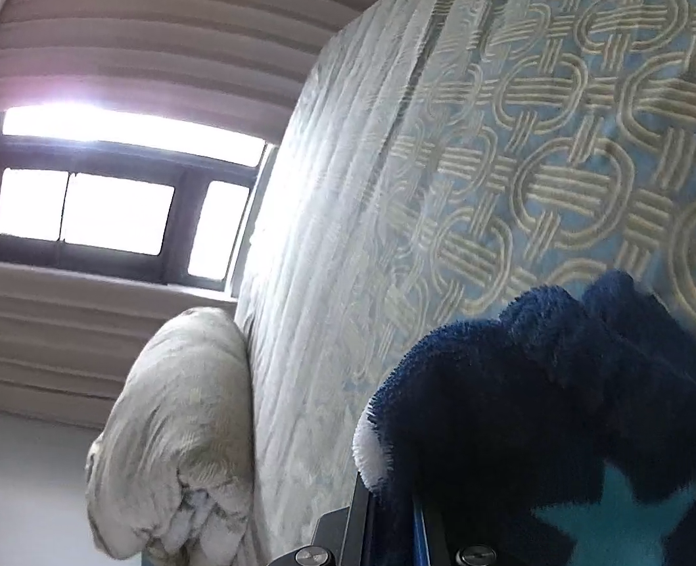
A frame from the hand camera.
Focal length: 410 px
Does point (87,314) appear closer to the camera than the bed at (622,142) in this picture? No.
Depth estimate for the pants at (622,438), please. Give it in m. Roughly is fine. 0.09 metres from the camera.
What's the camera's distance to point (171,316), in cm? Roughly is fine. Point (171,316) sits about 202 centimetres away.
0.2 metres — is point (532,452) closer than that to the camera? Yes.
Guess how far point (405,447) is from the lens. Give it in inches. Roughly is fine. Looks like 4 inches.
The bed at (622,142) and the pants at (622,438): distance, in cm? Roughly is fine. approx 16 centimetres
